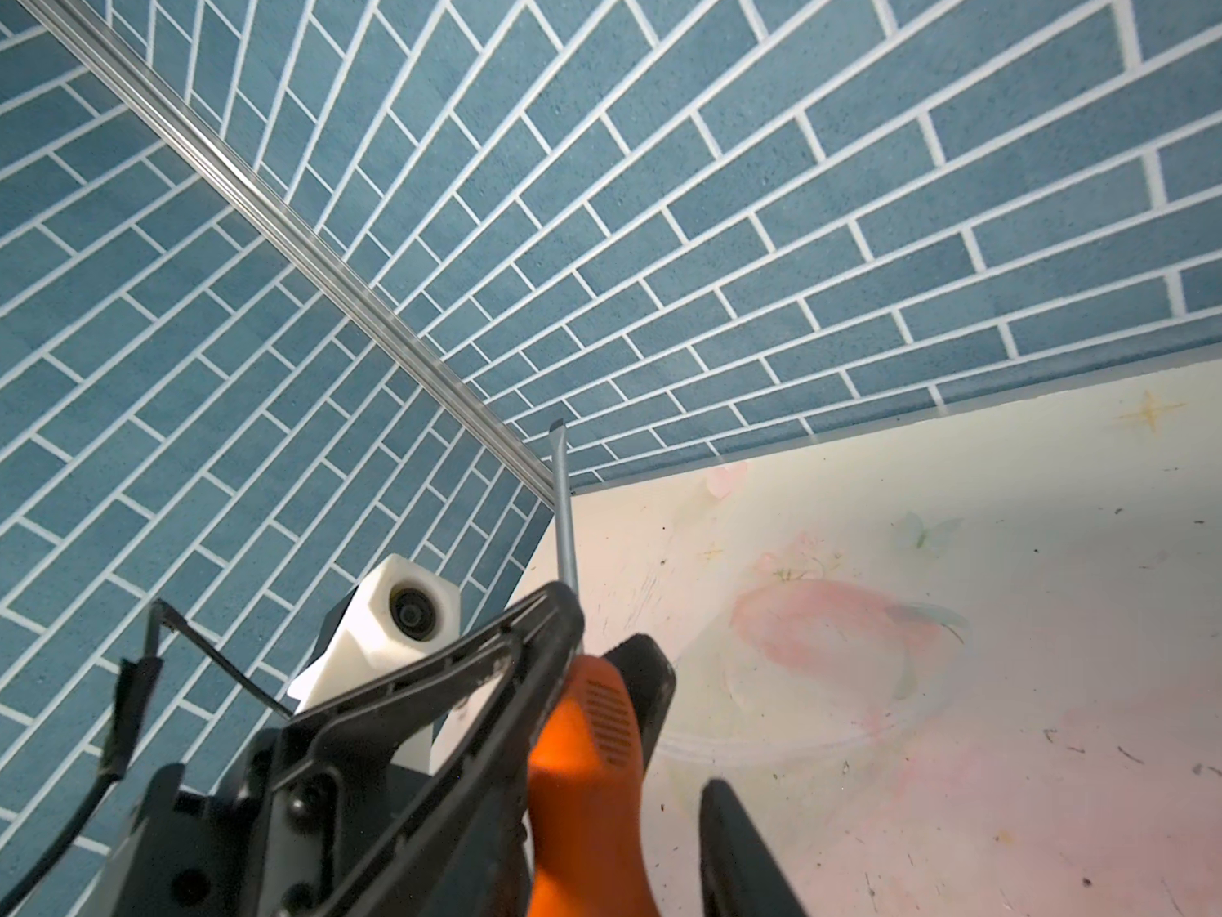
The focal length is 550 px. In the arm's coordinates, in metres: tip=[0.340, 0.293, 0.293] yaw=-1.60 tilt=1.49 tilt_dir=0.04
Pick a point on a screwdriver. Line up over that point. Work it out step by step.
Screwdriver: at (586, 789)
Going straight down, the gripper lands at: (596, 812)
Offset right in the picture ≈ 0.001 m
Offset up in the picture ≈ 0.001 m
Picture right, in the arm's axes = (cos(yaw), sin(yaw)) = (cos(-1.60), sin(-1.60)) = (-0.029, -1.000)
Picture up, in the arm's axes = (-sin(yaw), cos(yaw)) = (1.000, -0.029)
Move = offset right × picture right + offset up × picture up = 0.001 × (-0.029, -1.000) + 0.001 × (1.000, -0.029) = (0.001, -0.001) m
Goal = tip + move = (0.340, 0.293) + (0.001, -0.001) = (0.341, 0.292) m
Distance to move = √(0.001² + (-0.001)²) = 0.001 m
Lined up already (within 0.02 m)? 0.001 < 0.02, so yes
